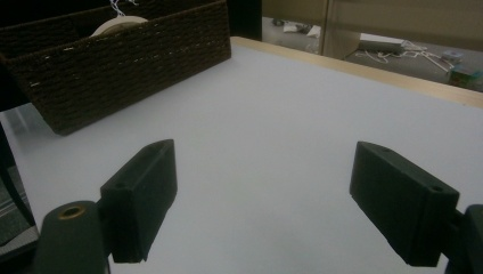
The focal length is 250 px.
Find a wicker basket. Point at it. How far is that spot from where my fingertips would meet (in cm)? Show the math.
Where the fingertips would meet: at (260, 151), depth ≈ 11.2 cm
Wicker basket: at (82, 75), depth ≈ 36.6 cm
Forward = object depth - fingertip depth = 36.6 - 11.2 = 25.4 cm
Right of the fingertips ≈ -24.5 cm
Down from the fingertips ≈ -9.7 cm
Straight-line distance = √(forward² + right² + down²) = √(25.4² + (-24.5)² + (-9.7)²) = 36.6 cm
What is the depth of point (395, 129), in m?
0.325
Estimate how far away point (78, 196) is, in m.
0.284
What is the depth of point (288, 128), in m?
0.347
